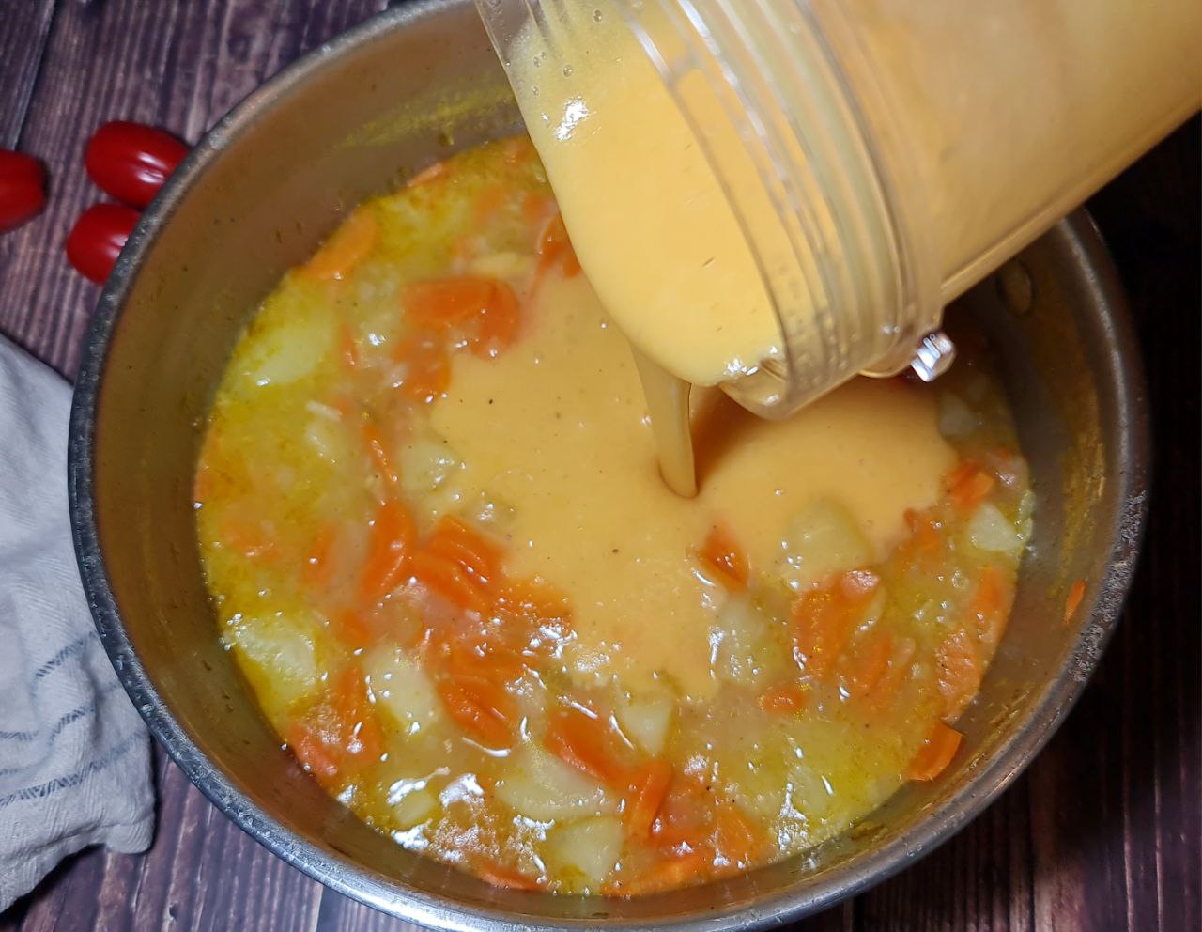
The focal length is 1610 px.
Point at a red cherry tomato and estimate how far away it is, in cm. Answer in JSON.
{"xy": [132, 160], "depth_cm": 39.6}
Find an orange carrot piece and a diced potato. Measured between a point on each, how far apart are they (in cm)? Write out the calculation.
Orange carrot piece: pixel (829, 619), depth ≈ 34.8 cm
Diced potato: pixel (549, 788), depth ≈ 34.0 cm
Offset in the image plane ≈ 6.9 cm
Depth offset = 34.8 − 34.0 = 0.8 cm
Straight-line distance = √(offset in the image plane² + depth offset²) = √(6.9² + 0.8²) = 6.9 cm
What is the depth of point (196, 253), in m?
0.358
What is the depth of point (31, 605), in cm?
35.7
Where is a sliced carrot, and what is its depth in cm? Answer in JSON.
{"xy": [467, 309], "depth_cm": 37.4}
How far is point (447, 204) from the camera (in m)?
0.395
